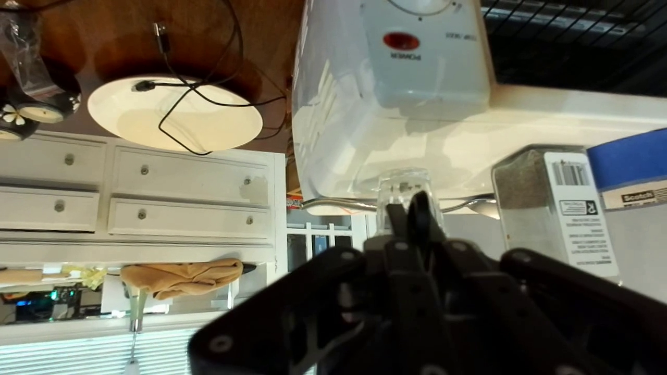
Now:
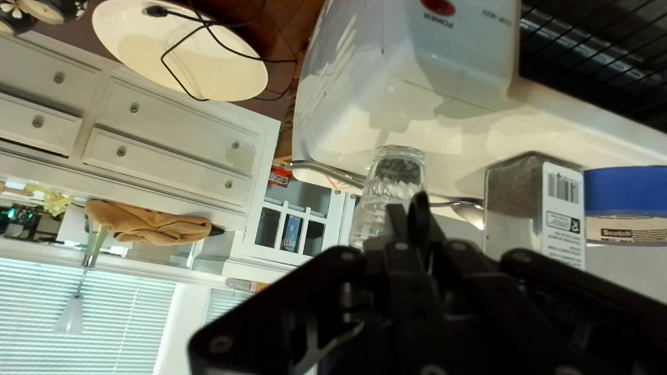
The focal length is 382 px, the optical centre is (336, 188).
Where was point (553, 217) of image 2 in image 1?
[567, 205]
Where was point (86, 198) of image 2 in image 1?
[120, 266]
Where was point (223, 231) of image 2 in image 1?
[255, 266]
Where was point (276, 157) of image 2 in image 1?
[289, 188]
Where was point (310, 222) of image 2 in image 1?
[336, 237]
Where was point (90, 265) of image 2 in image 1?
[137, 329]
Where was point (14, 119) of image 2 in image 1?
[38, 209]
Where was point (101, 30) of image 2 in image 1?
[99, 115]
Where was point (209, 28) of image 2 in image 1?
[196, 89]
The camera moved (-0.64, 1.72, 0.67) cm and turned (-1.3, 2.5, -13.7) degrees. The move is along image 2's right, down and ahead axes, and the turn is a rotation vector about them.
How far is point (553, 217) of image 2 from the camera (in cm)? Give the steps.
In image 1: (567, 205)
Lens distortion: small
Without the rotation = (567, 205) rotated by (1.3, -2.5, 13.7) degrees = (535, 247)
Shift in y = 247 − 217 = 30 px
Pixels from centre = 247 − 188 = 59 px
Depth = (focal length × move down − pixels from centre × move ahead) ÷ shift = (382 × 1.72 − 59 × 0.67) ÷ 30 = (657.04 − 39.53) ÷ 30 = 617.51 ÷ 30 = 20.6 cm
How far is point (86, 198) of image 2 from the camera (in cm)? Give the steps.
In image 1: (120, 266)
Lens distortion: small
Without the rotation = (120, 266) rotated by (1.3, -2.5, 13.7) degrees = (86, 203)
Shift in y = 203 − 198 = 5 px, too small to triangulate
Depth ≈ 141.5 cm
